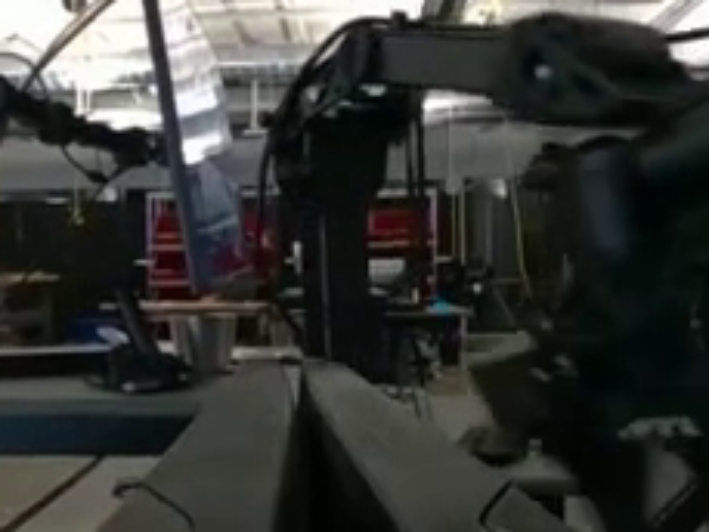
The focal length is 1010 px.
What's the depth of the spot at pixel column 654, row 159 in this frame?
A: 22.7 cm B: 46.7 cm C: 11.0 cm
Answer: B
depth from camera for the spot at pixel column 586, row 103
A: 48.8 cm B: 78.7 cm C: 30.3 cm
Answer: A
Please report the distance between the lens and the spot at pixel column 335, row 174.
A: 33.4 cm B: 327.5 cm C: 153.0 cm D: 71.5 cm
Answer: D
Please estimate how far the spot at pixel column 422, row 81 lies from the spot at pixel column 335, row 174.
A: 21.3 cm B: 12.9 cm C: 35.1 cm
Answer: B
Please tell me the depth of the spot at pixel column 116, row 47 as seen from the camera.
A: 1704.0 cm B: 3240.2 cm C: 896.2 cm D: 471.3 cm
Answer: D
